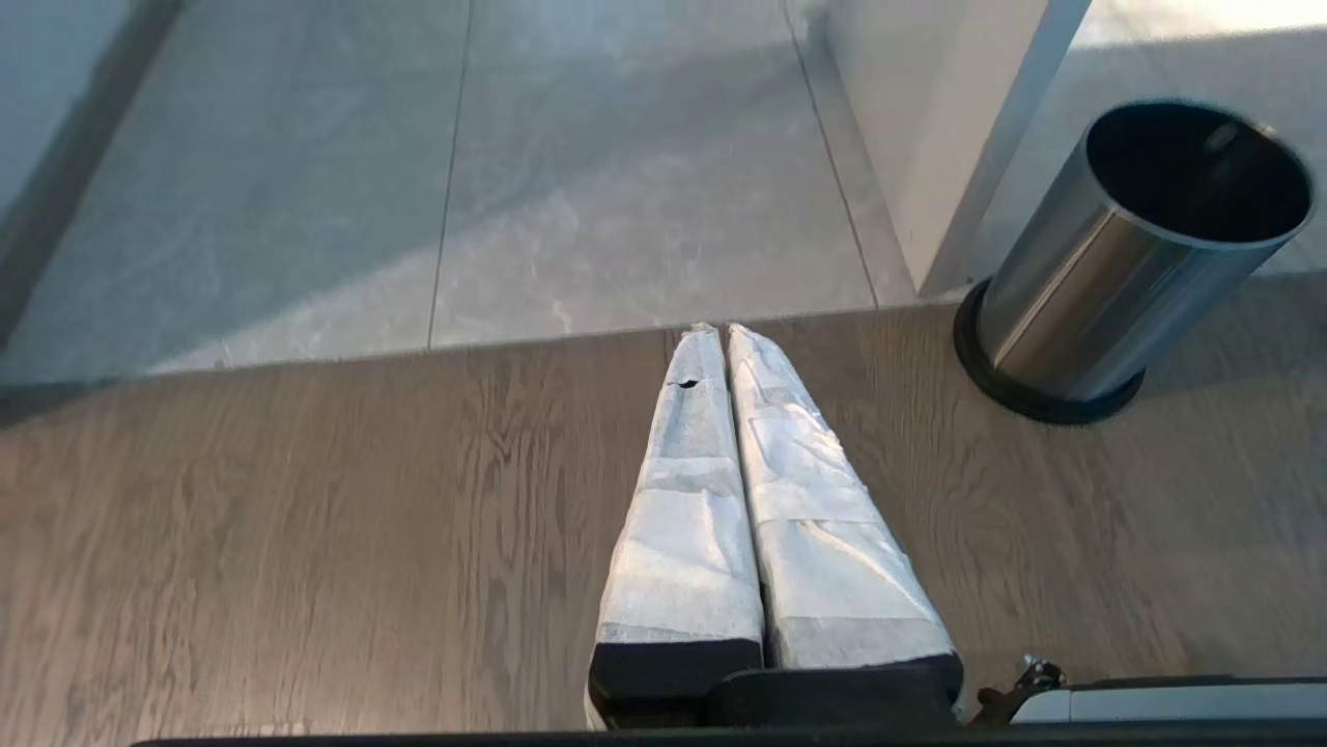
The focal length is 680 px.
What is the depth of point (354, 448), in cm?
83.1
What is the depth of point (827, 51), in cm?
122.1
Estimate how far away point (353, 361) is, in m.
0.90
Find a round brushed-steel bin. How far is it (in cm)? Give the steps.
Location: (1177, 200)
Edge pixels: (1052, 184), (1191, 324)
Apparent span = sqrt((1191 - 1052)**2 + (324 - 184)**2) = 197 px
Real span ~ 19.6 cm
Depth = focal length * real span / apparent span = 680 * 19.6 / 197 = 67.7 cm
